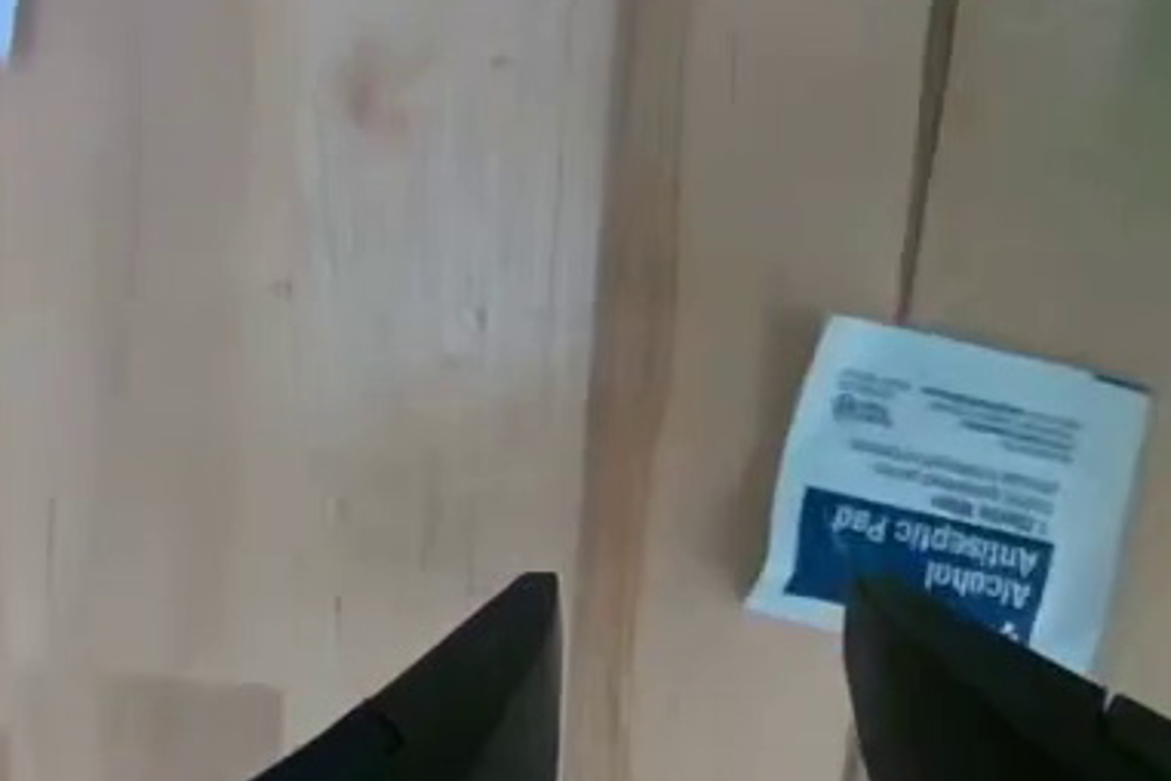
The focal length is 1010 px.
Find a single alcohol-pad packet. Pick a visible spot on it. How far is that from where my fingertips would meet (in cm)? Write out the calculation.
Where the fingertips would meet: pixel (725, 633), depth ≈ 10.9 cm
Single alcohol-pad packet: pixel (960, 508), depth ≈ 14.7 cm
Forward = object depth - fingertip depth = 14.7 - 10.9 = 3.8 cm
Right of the fingertips ≈ 3.8 cm
Down from the fingertips ≈ -1.2 cm
Total distance = √(forward² + right² + down²) = √(3.8² + 3.8² + (-1.2)²) = 5.5 cm
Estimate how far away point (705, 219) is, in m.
0.14
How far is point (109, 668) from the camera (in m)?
0.16
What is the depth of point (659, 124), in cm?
14.1
